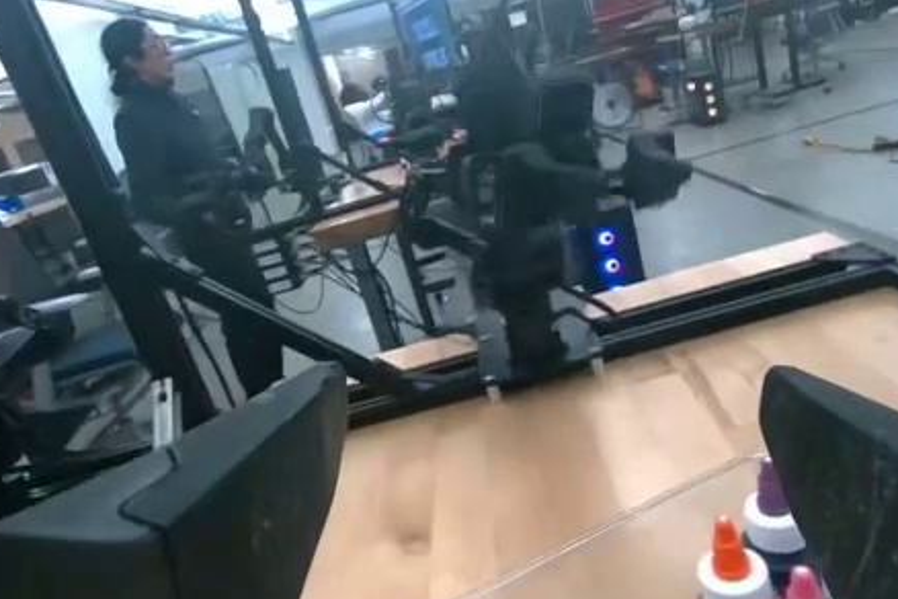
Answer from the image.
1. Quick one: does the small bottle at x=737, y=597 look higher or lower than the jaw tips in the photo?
In the photo, the small bottle at x=737, y=597 appears lower than the jaw tips.
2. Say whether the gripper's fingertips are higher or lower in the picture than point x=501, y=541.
In the picture, the gripper's fingertips appear higher than point x=501, y=541.
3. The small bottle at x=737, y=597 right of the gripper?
Yes.
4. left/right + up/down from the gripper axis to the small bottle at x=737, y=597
You'd move 8.6 cm to the right and 14.6 cm down.
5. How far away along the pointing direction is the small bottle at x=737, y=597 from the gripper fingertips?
10.5 cm from the fingertips.
